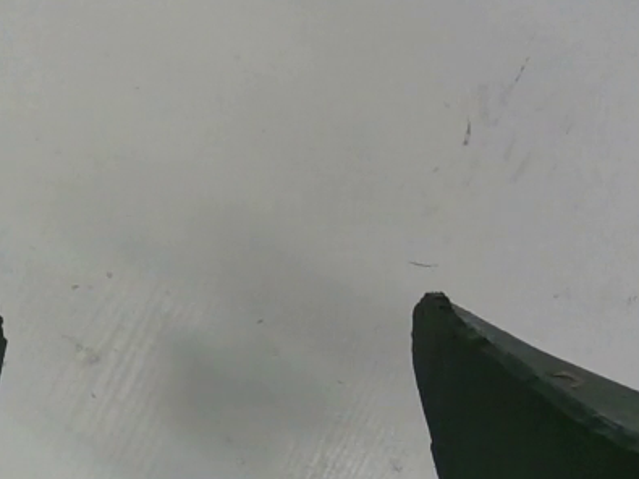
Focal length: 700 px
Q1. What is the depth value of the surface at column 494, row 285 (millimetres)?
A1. The depth is 332 mm.

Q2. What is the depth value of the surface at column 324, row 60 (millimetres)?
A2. The depth is 343 mm.

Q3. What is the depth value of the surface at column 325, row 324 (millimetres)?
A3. The depth is 321 mm.

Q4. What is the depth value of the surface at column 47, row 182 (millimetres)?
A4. The depth is 318 mm.

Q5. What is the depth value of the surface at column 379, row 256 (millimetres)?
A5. The depth is 329 mm.

